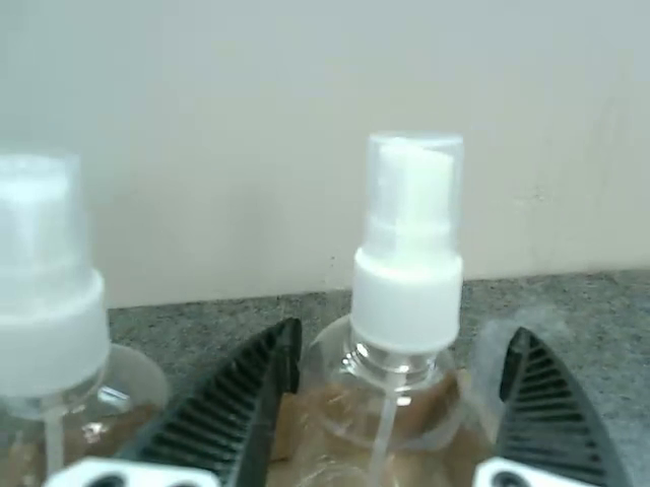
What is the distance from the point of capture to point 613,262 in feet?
0.939

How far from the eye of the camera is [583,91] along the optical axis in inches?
8.64

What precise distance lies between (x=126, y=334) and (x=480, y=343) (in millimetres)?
185

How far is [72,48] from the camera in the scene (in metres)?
0.180

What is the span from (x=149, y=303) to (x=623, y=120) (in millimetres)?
269

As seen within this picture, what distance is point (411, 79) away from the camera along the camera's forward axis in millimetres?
205

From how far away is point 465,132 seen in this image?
0.733 feet

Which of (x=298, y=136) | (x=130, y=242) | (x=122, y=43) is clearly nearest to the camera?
(x=122, y=43)

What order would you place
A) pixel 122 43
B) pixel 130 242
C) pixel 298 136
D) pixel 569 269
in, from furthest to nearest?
1. pixel 569 269
2. pixel 130 242
3. pixel 298 136
4. pixel 122 43

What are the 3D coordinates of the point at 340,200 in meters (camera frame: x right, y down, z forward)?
(0.002, -0.022, 0.236)

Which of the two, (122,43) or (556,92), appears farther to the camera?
(556,92)

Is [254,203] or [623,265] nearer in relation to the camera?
[254,203]

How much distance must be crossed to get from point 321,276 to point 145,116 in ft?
0.403

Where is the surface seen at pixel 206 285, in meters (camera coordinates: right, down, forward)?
(-0.072, 0.023, 0.256)

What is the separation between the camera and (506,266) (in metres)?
0.276

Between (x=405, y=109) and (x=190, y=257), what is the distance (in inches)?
5.28

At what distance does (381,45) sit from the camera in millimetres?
195

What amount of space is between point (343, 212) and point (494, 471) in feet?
0.582

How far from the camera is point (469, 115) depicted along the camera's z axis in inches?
8.60

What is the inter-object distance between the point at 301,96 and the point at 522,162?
11.9 cm

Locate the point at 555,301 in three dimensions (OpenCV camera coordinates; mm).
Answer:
(124, 33, 261)

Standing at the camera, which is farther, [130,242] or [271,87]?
[130,242]

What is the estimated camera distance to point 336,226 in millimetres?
245
